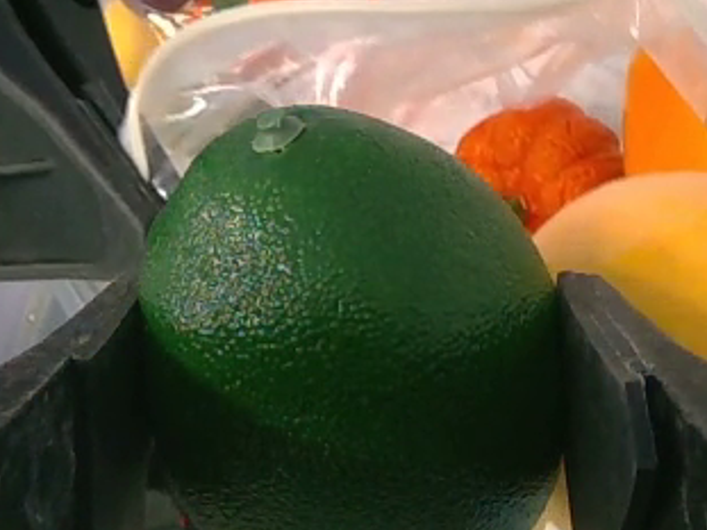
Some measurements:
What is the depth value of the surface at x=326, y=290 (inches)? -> 4.5 inches
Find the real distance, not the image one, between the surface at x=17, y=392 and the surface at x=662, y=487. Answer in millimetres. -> 67 millimetres
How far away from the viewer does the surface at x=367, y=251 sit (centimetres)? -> 11.5 centimetres
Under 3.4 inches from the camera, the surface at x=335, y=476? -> no
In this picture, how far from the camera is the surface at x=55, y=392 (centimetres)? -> 9.8 centimetres
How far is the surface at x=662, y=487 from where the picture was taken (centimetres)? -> 9.0 centimetres
